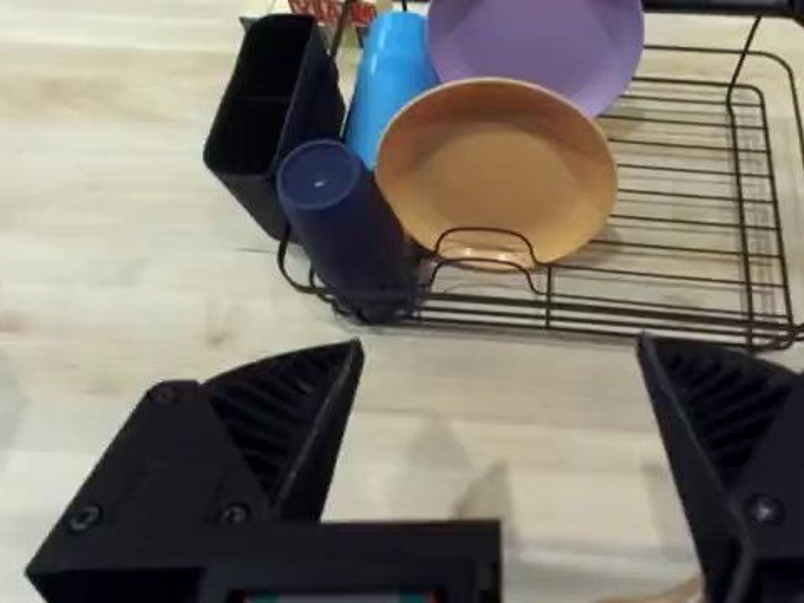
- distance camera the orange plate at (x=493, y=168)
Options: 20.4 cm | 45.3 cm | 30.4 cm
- 45.3 cm
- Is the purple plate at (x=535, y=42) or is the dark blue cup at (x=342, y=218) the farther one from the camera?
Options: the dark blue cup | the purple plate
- the purple plate
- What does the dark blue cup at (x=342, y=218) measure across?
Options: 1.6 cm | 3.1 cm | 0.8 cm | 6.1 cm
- 6.1 cm
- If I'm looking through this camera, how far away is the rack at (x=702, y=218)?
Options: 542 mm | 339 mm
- 542 mm
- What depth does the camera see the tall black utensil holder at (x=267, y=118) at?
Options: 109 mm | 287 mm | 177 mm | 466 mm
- 466 mm
